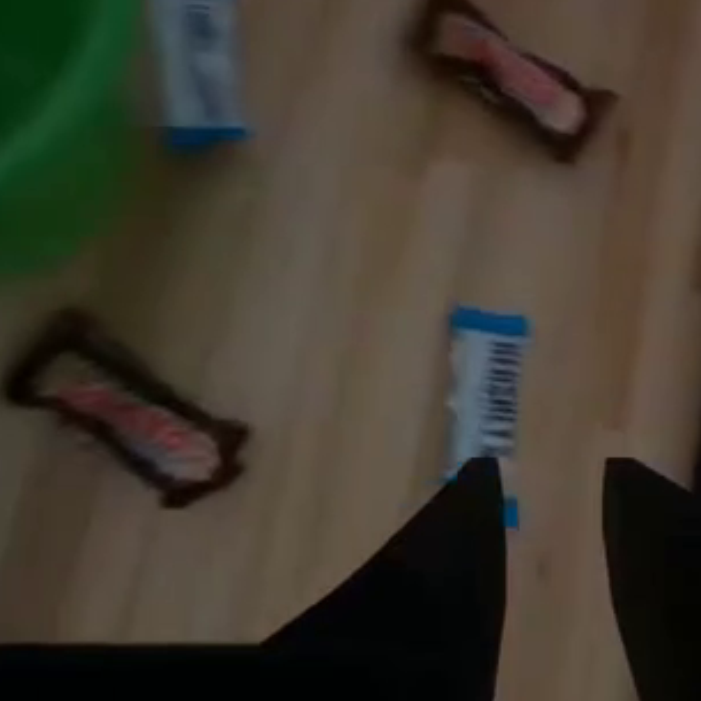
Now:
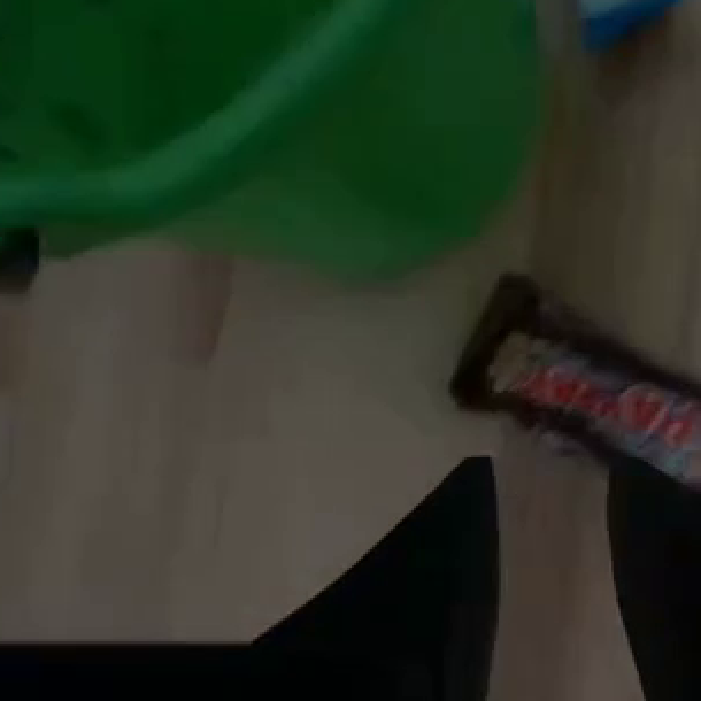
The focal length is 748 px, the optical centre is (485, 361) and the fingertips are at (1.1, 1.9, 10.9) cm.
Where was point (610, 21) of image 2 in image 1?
[187, 135]
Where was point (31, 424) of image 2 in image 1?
out of view
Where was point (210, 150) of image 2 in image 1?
out of view
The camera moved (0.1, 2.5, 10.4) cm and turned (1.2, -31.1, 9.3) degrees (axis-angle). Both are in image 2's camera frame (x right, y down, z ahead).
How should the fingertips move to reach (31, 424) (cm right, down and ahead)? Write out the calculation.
In image 1: out of view, so can't triangulate
Depth ≈ 28.6 cm
Right of the camera ≈ -17.6 cm
Down from the camera ≈ 2.4 cm
From the fingertips = (right, down, depth) - fingertips = (-17.6, 2.4, 28.6) - (1.1, 1.9, 10.9) = (-18.7, 0.5, 17.7) cm
Between the fingers? no
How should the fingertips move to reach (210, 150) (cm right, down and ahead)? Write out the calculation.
In image 1: out of view, so can't triangulate
Depth ≈ 11.3 cm
Right of the camera = (x - centre x) × depth / focal length = (210 - 485) × 11.3 / 748 = -4.2 cm
Down from the camera = (y - centre y) × depth / focal length = (150 - 361) × 11.3 / 748 = -3.2 cm
From the fingertips = (right, down, depth) - fingertips = (-4.2, -3.2, 11.3) - (1.1, 1.9, 10.9) = (-5.3, -5.1, 0.4) cm
Between the fingers? no
